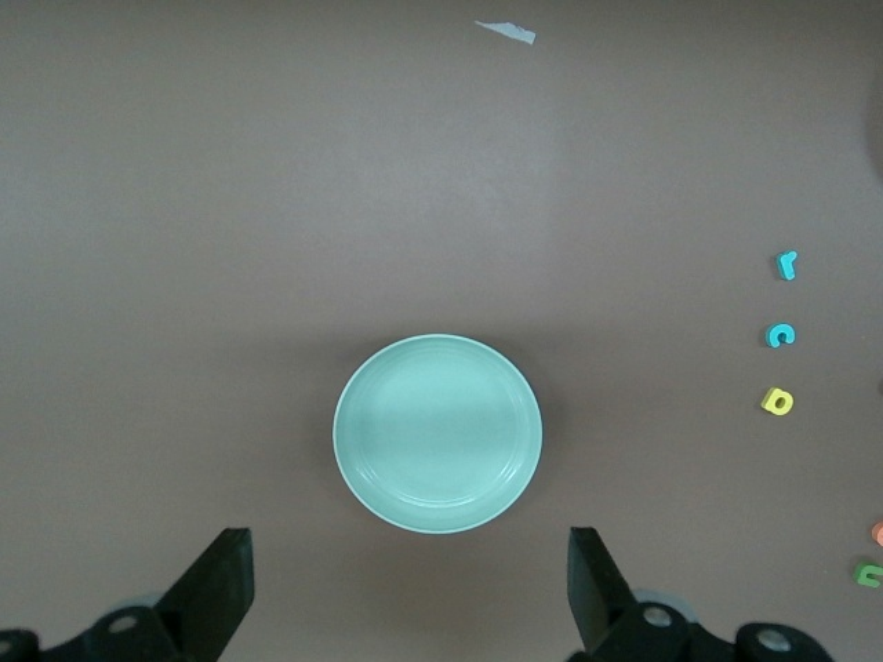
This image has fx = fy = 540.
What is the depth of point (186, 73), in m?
0.474
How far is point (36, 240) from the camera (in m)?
0.495
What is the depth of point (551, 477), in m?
0.538
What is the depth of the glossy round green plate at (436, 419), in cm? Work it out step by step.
Actual size: about 19.5 cm
Edges: (334, 434), (541, 434)
Size in pixels = 541 - 334 = 207 px
Depth = focal length * actual size / size in pixels = 540 * 19.5 / 207 = 50.9 cm
